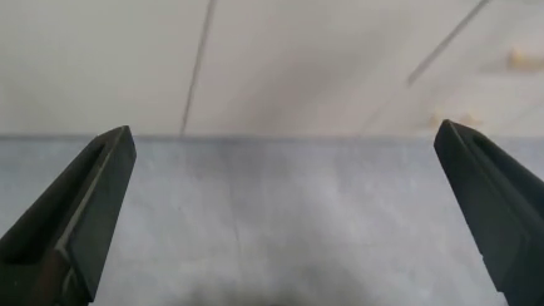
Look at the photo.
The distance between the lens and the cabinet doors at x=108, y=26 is 53.4 cm.
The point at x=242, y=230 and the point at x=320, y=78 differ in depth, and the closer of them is the point at x=320, y=78.
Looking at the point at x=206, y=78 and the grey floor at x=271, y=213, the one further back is the grey floor at x=271, y=213.
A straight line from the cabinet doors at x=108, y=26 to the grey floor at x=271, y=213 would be 54.0 cm long.
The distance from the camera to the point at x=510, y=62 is 81.3 cm.
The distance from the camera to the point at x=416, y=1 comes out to 59.9 cm.
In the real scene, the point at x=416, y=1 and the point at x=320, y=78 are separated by 20.1 cm, point to point.
